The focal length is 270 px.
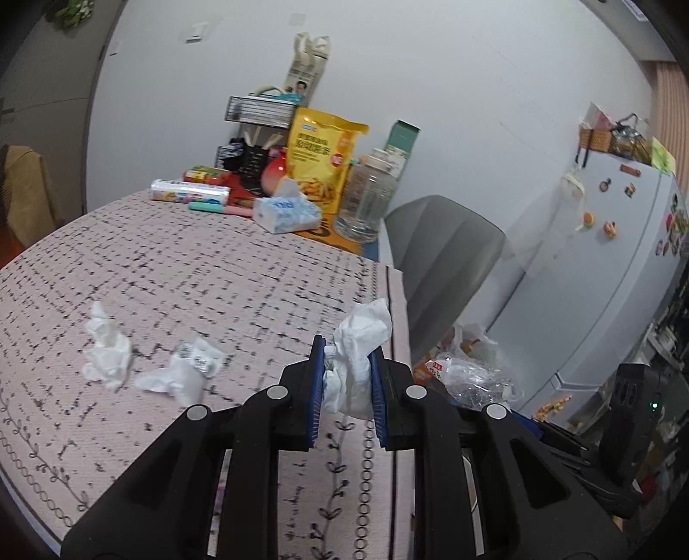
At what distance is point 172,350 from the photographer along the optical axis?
0.759 ft

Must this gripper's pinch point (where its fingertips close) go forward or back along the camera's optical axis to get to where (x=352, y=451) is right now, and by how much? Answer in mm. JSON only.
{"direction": "forward", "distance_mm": 79}

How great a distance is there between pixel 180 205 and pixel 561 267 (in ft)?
4.215

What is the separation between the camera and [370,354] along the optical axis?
0.112 m

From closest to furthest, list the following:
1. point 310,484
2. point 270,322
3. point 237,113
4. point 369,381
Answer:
point 369,381 → point 310,484 → point 270,322 → point 237,113

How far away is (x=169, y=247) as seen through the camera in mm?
373

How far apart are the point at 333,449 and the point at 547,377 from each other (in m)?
0.953

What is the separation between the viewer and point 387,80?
2.516 feet

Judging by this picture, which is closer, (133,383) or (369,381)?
(369,381)

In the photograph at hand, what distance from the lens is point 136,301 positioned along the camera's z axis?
0.260 metres

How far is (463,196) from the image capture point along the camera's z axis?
0.934 metres

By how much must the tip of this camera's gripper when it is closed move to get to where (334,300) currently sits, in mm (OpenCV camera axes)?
(-14, 2, 282)

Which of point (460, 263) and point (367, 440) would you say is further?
point (460, 263)

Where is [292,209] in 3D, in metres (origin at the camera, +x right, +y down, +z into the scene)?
(-0.109, -0.141, 0.542)

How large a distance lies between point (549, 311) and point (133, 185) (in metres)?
2.068

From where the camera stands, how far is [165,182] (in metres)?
0.487

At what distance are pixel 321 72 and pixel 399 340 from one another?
927 millimetres

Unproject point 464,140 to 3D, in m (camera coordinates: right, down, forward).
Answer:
(0.455, -0.514, 0.833)

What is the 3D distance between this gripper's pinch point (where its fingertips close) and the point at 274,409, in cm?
6.4

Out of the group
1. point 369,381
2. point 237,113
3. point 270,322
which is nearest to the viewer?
point 369,381

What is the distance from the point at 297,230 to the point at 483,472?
22.32 inches

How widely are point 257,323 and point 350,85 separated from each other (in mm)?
906

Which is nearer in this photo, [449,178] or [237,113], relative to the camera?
[237,113]

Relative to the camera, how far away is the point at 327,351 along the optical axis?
0.113m

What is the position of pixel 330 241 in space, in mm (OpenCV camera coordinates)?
(-32, -80, 601)

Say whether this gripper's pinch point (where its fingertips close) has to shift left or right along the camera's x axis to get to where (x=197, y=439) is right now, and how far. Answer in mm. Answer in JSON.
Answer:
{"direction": "left", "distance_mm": 38}

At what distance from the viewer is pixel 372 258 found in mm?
599
